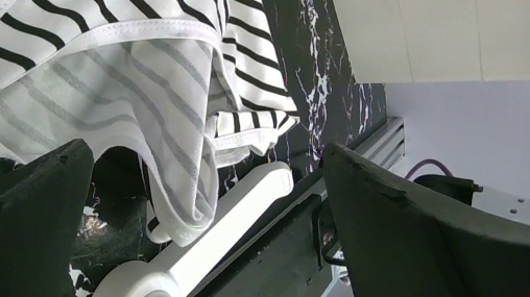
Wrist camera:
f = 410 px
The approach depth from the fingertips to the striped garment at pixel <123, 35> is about 3.3 in.
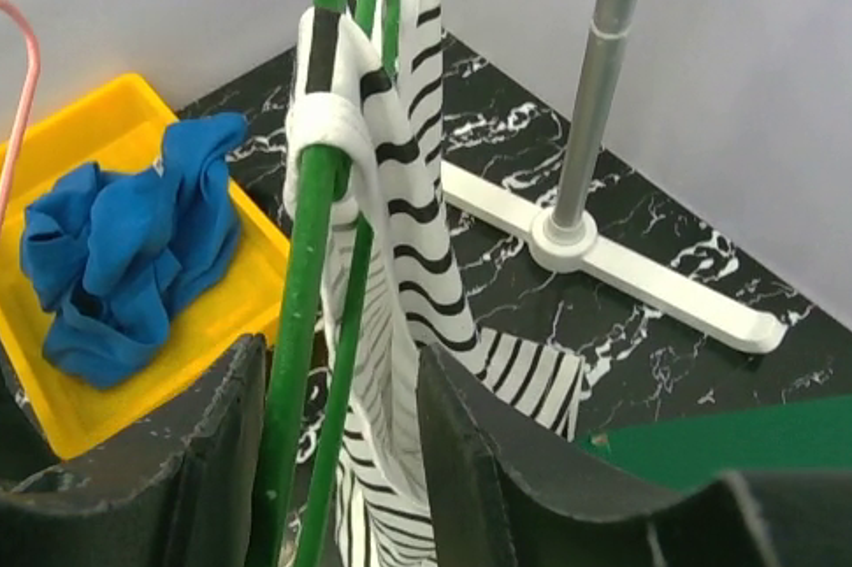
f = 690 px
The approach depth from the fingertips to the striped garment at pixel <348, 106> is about 1.1 in.
